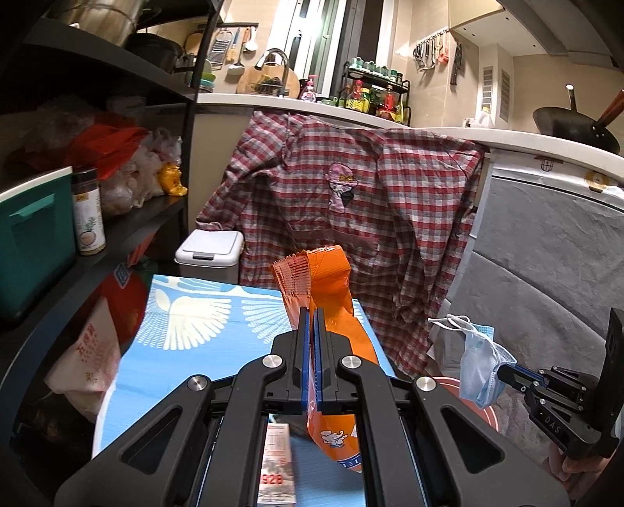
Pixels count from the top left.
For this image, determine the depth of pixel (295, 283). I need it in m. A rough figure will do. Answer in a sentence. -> The depth is 0.14 meters.
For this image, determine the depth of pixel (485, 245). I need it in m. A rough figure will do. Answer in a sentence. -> The depth is 0.47 meters.
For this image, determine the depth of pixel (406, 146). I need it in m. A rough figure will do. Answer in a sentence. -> The depth is 0.59 meters.
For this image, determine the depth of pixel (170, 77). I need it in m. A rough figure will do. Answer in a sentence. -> The depth is 0.39 meters.
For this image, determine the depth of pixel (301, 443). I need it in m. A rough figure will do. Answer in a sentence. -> The depth is 0.25 meters.
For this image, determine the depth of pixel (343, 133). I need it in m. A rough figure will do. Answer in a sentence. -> The depth is 0.68 meters.
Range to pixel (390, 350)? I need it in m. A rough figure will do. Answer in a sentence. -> The depth is 0.81 meters.
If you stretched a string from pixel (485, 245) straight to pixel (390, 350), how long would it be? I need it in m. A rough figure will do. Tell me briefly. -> 0.52 meters
